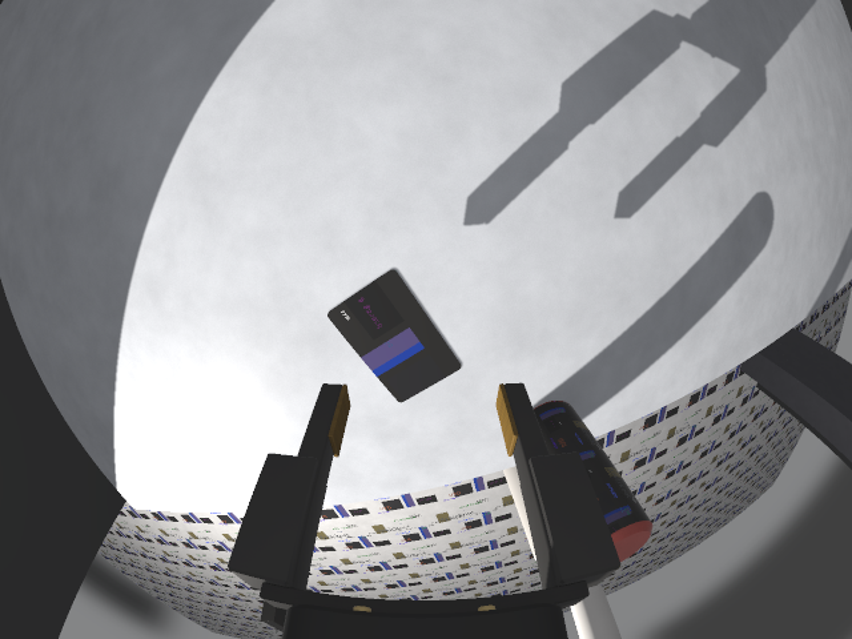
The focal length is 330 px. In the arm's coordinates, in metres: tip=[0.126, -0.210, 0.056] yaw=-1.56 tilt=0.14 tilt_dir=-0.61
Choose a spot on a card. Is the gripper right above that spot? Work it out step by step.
Card: at (394, 337)
Spot straight below the gripper: (415, 342)
Offset right in the picture ≈ -0.014 m
Offset up in the picture ≈ 0.004 m
Picture right, in the arm's axes = (cos(yaw), sin(yaw)) = (cos(-1.56), sin(-1.56)) = (0.011, -1.000)
Picture up, in the arm's axes = (-sin(yaw), cos(yaw)) = (1.000, 0.011)
Move = offset right · picture right + offset up · picture up = -0.014 · (0.011, -1.000) + 0.004 · (1.000, 0.011) = (0.004, 0.014) m
Goal = tip + move = (0.126, -0.210) + (0.004, 0.014) = (0.130, -0.196) m
Distance to move = √(0.004² + 0.014²) = 0.015 m
Lined up (within 0.02 m)? 0.015 < 0.02, so yes
